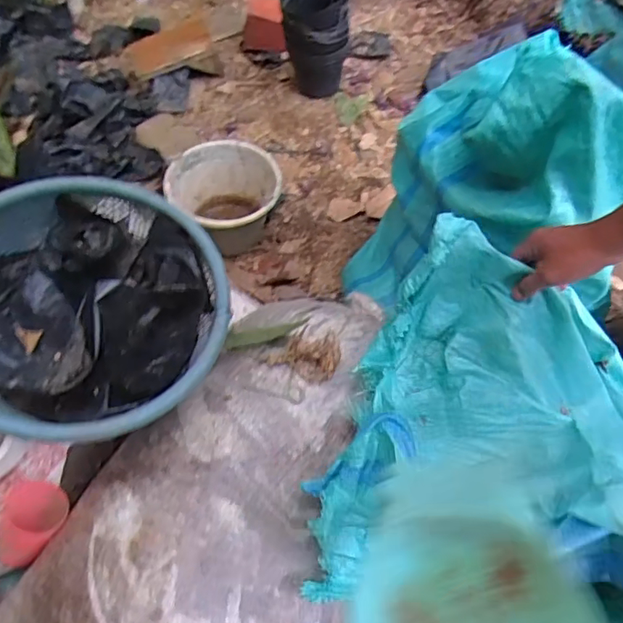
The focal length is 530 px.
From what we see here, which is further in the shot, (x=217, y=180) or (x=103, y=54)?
(x=103, y=54)

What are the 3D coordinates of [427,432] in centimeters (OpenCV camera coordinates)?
(15.0, 15.7, 68.5)

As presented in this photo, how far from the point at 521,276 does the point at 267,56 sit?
1.289m

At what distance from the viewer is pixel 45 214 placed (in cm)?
76.3

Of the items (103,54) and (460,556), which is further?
(103,54)

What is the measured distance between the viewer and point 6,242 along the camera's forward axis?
738 mm

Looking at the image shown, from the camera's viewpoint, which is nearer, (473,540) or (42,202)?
(473,540)

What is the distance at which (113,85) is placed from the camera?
4.960 ft

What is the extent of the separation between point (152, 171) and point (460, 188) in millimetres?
850

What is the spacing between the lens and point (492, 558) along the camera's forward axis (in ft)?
1.249

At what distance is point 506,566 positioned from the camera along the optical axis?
0.375m

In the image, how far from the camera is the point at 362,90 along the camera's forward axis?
1.534 meters

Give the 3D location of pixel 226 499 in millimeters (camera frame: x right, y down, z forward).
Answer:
(-106, 235, 651)

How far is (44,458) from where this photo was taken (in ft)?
2.422

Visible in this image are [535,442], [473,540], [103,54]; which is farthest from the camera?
[103,54]

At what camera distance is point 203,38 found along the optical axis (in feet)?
5.326

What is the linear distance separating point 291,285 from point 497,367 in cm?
58.3

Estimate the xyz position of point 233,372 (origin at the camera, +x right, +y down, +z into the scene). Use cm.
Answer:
(-11.4, 9.0, 77.0)

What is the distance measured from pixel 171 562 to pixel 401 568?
0.325 m

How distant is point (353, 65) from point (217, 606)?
4.823 ft

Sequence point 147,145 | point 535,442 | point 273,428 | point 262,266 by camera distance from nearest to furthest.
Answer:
1. point 535,442
2. point 273,428
3. point 262,266
4. point 147,145

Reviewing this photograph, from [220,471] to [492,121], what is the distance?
55.0cm

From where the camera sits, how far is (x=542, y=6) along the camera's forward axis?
1529 mm
